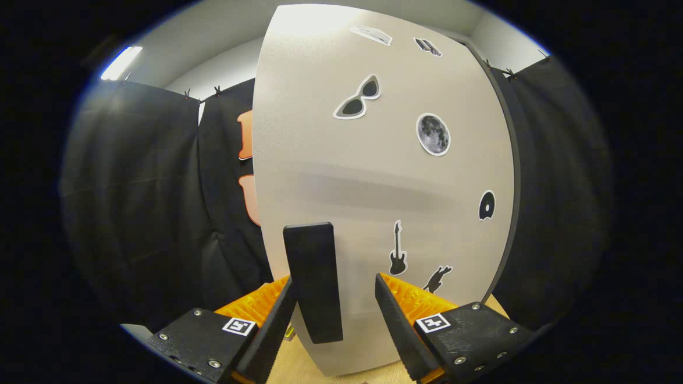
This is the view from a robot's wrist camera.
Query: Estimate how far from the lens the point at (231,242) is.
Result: Around 0.816 meters.
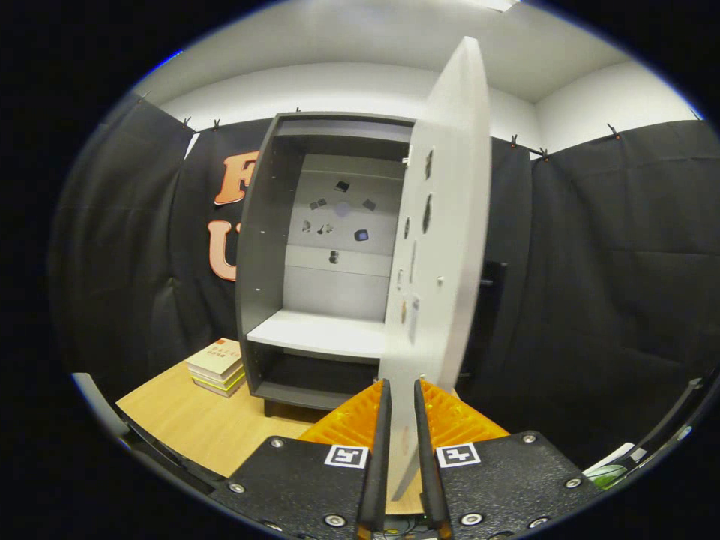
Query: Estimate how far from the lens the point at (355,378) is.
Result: Around 0.626 meters.
